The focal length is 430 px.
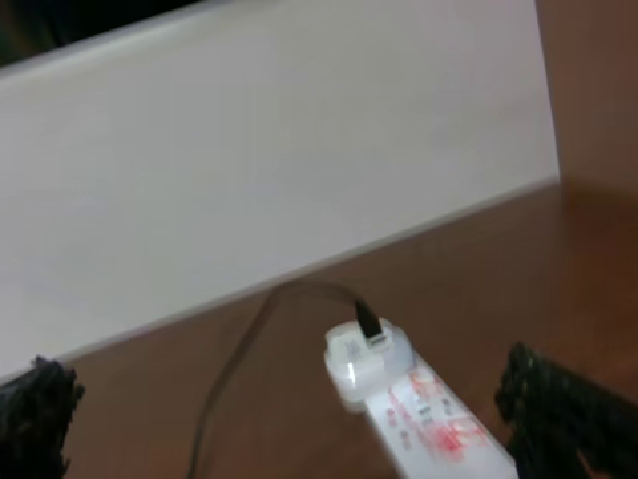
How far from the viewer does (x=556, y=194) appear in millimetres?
660

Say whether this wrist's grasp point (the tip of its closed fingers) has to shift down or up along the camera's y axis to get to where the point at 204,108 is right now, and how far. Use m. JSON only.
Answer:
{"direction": "up", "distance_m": 0.203}

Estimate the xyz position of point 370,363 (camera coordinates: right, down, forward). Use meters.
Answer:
(0.039, 0.097, 0.342)

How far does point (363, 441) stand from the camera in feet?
1.140

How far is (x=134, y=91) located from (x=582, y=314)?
0.541 meters

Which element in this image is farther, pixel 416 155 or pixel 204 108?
pixel 416 155

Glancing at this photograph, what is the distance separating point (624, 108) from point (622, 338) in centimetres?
32.9

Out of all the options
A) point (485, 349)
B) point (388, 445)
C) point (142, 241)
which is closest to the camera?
point (388, 445)

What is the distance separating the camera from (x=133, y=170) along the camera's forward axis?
21.25 inches

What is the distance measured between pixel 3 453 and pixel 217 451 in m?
0.335

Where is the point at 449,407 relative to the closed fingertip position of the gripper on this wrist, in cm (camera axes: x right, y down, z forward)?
(10.5, 8.9, 23.2)

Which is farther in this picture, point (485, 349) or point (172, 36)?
point (172, 36)

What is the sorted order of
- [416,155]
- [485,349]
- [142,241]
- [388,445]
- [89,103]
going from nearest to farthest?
[388,445]
[485,349]
[89,103]
[142,241]
[416,155]

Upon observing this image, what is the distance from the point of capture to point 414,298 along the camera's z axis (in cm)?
51.3

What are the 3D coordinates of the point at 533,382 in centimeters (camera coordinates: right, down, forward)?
(4.0, 2.7, 8.5)

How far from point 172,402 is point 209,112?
35.2 cm

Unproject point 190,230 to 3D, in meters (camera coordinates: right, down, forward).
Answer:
(-0.179, -0.012, 0.585)

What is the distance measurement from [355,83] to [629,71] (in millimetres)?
317

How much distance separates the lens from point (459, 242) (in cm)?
60.6

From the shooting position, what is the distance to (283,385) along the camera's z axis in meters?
0.430

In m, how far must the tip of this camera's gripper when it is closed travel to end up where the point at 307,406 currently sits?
0.324

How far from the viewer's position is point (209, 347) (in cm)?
52.4

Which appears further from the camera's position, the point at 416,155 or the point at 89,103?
the point at 416,155

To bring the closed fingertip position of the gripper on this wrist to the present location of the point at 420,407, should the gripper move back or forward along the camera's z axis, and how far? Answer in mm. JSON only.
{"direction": "forward", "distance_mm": 237}

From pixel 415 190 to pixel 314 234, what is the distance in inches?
6.53

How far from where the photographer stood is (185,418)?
419 millimetres

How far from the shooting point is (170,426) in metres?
0.414
